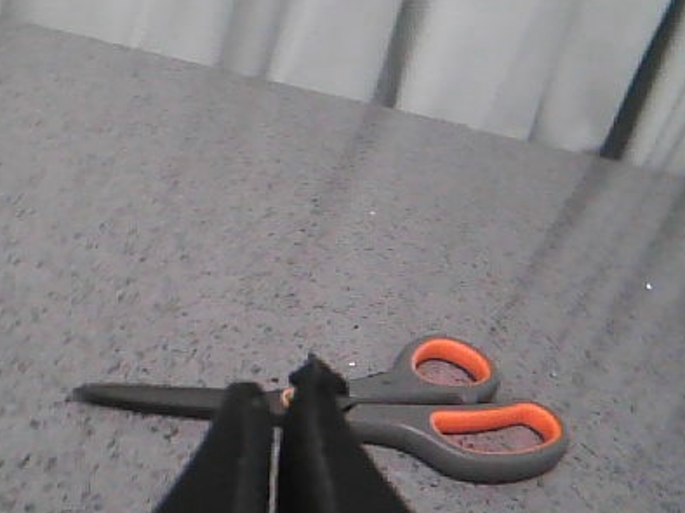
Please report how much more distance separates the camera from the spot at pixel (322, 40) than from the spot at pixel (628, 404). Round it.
19 centimeters.

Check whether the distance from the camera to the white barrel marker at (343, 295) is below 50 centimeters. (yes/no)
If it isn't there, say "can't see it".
can't see it

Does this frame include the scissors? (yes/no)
Yes.

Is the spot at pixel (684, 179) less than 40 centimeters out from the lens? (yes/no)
No.

